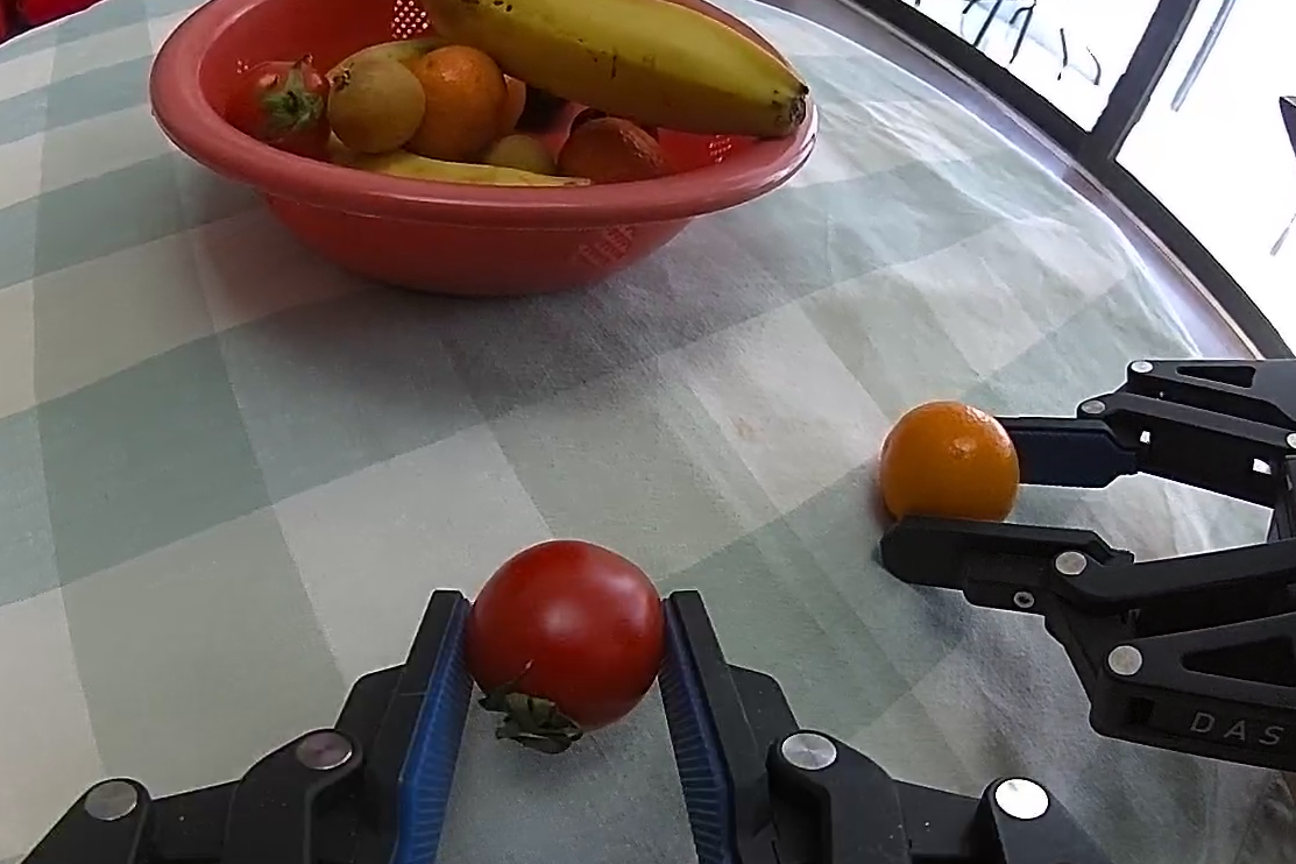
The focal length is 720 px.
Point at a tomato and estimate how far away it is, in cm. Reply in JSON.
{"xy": [569, 618], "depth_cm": 10.3}
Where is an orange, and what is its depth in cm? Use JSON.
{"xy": [950, 460], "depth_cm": 15.3}
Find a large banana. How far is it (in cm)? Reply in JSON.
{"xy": [621, 50], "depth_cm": 16.5}
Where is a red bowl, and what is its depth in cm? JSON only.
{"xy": [342, 14], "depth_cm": 22.8}
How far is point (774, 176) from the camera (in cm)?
15.7
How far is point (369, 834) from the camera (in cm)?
6.7
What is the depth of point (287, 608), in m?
0.136
